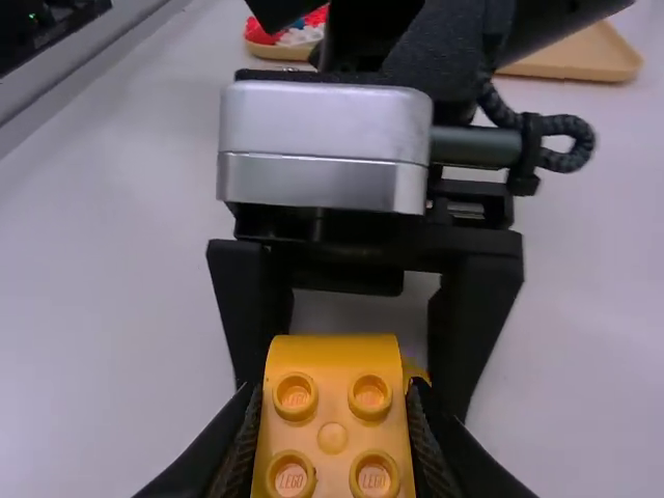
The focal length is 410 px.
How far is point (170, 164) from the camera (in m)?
0.279
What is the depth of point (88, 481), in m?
0.146
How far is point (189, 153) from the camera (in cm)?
29.0
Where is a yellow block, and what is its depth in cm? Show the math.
Position in the image: (333, 438)
Edges: (261, 416), (406, 416)
Span in the image = 406 - 261 = 145 px
Real span: about 3.2 cm
Distance from the camera = focal length * real span / span in the image = 410 * 3.2 / 145 = 9.0 cm
